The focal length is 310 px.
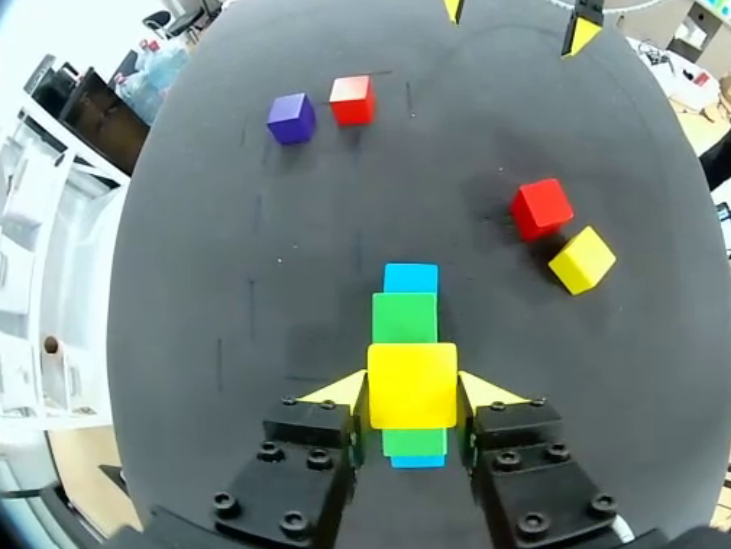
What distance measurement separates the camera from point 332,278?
0.700 ft

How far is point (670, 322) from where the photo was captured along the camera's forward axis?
0.152 metres

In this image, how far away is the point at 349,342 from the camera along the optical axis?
202 millimetres

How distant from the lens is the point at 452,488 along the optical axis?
6.55 inches

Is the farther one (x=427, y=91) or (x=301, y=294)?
(x=427, y=91)

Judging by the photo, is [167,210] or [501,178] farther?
[167,210]

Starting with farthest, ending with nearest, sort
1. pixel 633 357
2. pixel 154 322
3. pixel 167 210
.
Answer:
pixel 167 210 > pixel 154 322 > pixel 633 357

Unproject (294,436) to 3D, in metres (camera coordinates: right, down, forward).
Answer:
(-0.020, 0.043, 0.072)

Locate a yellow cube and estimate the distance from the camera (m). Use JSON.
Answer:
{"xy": [414, 384], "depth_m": 0.102}

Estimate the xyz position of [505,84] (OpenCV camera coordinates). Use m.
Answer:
(0.127, -0.181, 0.225)

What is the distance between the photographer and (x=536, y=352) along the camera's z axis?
0.176 meters

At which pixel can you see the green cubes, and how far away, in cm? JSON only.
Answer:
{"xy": [406, 317], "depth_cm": 14.0}

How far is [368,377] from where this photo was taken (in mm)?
109

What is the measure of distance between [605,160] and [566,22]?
0.828 feet

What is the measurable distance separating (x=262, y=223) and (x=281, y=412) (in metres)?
0.184

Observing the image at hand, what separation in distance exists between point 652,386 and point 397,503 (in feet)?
0.708

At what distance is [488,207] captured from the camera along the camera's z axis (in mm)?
204

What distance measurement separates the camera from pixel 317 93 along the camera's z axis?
0.847 ft

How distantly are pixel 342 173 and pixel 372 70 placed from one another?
0.126 metres
